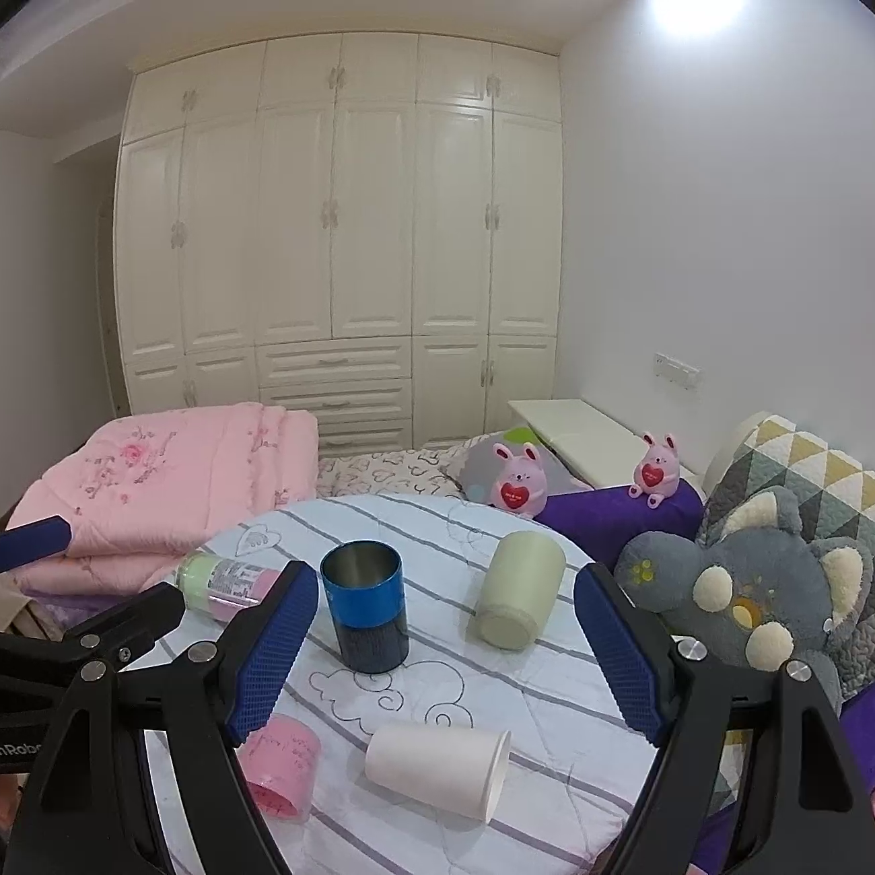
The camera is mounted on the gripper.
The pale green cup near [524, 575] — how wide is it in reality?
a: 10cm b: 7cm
b
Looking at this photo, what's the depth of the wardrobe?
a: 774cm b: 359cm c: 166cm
c
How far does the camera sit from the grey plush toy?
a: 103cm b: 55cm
b
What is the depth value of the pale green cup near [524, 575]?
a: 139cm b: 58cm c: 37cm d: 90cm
c
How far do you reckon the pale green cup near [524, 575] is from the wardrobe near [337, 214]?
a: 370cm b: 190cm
b
